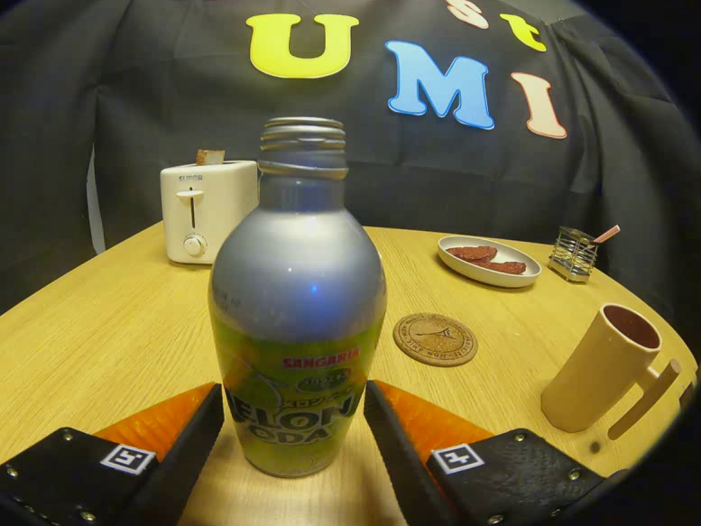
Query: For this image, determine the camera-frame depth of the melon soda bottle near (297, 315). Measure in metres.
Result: Around 0.077 m
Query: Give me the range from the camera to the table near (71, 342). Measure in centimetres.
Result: Around 17.6 cm
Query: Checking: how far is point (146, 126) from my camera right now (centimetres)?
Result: Around 53.6 cm
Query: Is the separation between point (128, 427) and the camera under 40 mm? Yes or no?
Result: No
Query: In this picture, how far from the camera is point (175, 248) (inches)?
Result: Around 13.2 in
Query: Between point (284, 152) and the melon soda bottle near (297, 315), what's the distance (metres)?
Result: Around 0.053 m
